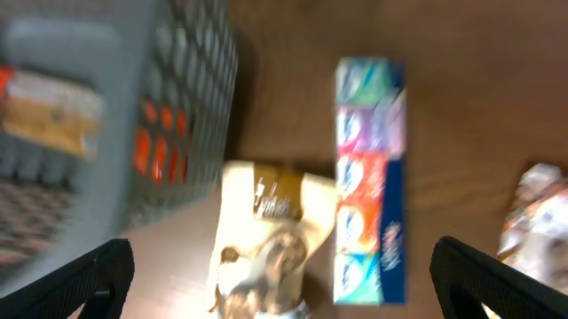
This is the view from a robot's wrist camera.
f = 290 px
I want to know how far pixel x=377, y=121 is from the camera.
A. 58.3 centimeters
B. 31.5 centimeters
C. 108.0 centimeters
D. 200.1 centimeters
B
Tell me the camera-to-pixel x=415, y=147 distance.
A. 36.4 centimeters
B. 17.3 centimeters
A
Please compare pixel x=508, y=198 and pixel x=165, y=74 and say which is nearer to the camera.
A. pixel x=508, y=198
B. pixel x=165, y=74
B
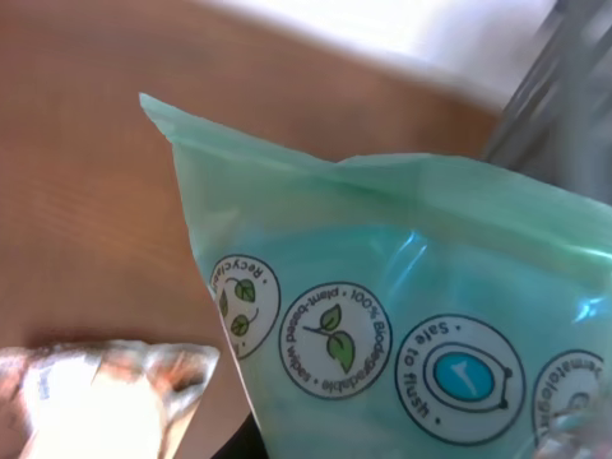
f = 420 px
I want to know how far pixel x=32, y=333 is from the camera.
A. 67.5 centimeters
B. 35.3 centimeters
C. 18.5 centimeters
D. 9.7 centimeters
B
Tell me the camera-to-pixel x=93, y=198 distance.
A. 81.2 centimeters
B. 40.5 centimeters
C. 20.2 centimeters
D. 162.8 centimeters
B
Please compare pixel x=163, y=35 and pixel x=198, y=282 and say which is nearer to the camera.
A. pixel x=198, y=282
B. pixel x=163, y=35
A
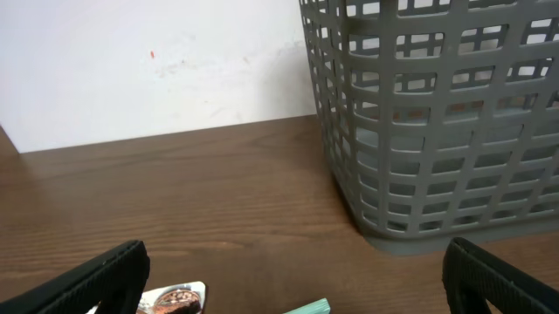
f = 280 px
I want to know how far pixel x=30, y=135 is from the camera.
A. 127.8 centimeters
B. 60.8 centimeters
B
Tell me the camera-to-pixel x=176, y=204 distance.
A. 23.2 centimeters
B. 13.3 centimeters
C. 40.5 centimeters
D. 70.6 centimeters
C
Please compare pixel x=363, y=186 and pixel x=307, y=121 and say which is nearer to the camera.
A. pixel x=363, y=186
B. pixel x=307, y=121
A
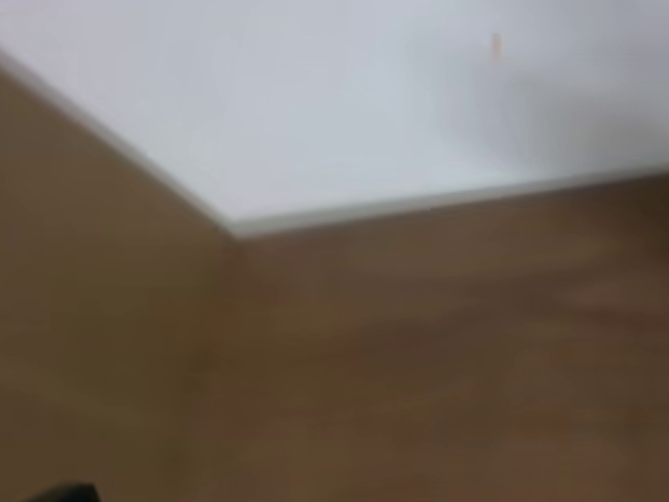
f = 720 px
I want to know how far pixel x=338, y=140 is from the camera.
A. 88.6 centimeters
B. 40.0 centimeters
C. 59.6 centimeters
C
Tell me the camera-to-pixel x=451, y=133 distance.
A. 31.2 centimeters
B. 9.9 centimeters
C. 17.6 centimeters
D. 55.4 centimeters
D
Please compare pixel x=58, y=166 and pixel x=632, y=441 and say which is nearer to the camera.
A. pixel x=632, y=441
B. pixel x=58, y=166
A
